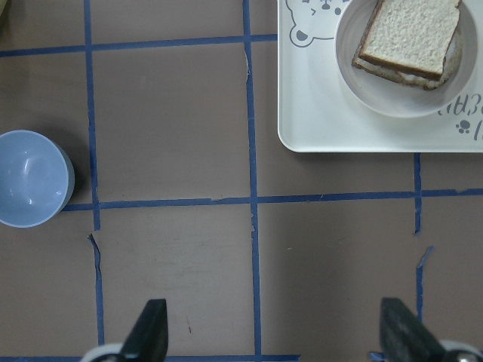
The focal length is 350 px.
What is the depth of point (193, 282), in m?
0.527
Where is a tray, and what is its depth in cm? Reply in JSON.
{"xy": [322, 118], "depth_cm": 51.3}
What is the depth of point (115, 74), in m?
0.525
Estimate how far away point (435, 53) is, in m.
0.460
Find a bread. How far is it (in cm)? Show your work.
Position in the image: (411, 43)
Edge pixels: (366, 27), (462, 48)
Size in pixels = √((462 − 366)² + (48 − 27)²) = 98 px
True size ≈ 14.2 cm
Depth = focal length × true size ÷ size in pixels = 350 × 14.2 ÷ 98 = 50.7 cm
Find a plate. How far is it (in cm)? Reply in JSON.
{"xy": [389, 98], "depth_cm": 51.1}
